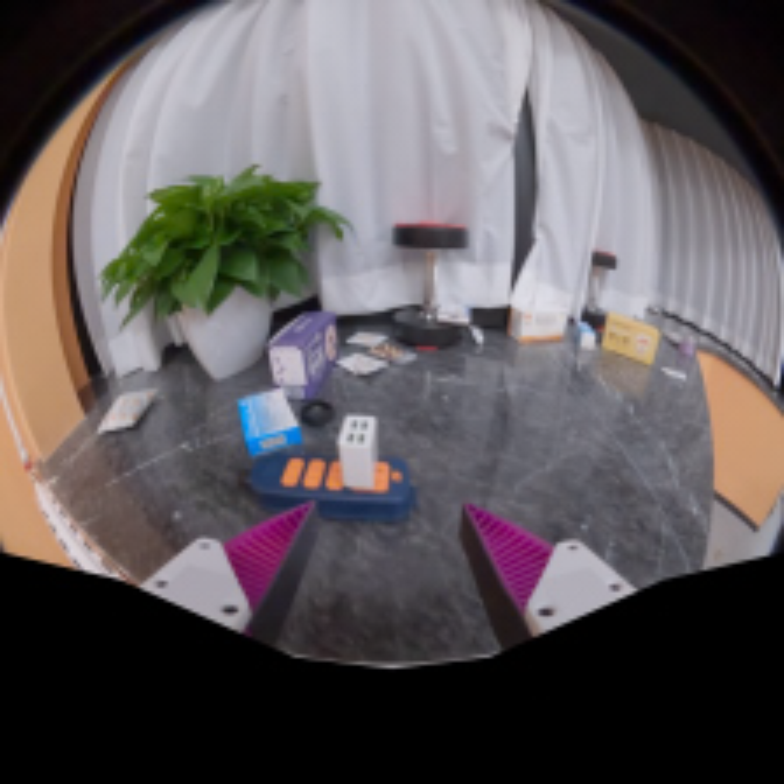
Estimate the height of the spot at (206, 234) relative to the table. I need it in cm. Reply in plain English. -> Its height is 28.3 cm.
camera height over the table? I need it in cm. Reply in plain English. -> It's 25.4 cm up.
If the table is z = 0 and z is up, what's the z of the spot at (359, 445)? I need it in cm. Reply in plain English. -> It's 8.5 cm up.
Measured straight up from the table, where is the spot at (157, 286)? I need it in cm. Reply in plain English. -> It's 22.1 cm up.
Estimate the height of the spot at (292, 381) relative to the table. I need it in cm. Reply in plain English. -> It's 3.3 cm up.
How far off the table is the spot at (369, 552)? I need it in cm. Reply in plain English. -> It's 0.0 cm up.
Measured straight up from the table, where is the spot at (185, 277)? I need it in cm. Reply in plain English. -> Its height is 22.6 cm.
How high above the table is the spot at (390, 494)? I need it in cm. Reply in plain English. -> It's 3.4 cm up.
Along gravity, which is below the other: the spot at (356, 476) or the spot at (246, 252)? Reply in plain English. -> The spot at (356, 476) is lower.
